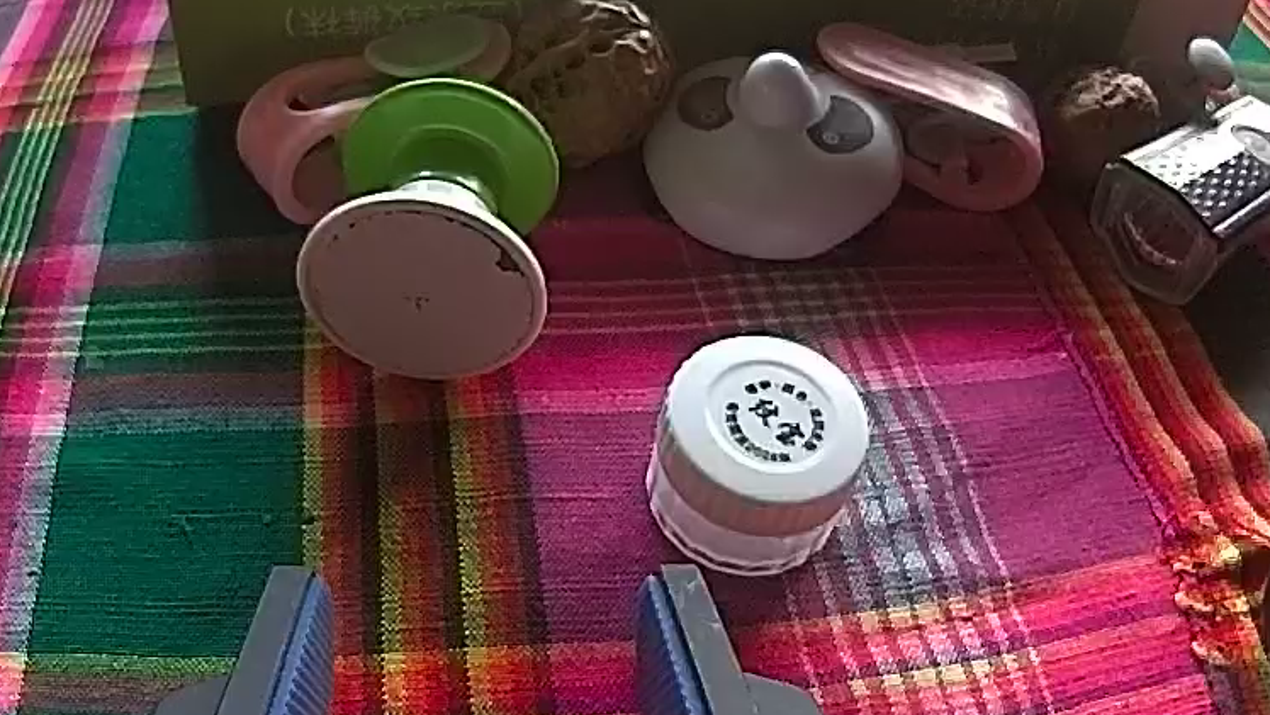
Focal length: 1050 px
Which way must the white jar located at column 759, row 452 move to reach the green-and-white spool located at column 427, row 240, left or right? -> left
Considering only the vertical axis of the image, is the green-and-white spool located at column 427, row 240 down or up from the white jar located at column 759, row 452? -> up
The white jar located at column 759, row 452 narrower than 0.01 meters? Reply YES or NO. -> NO
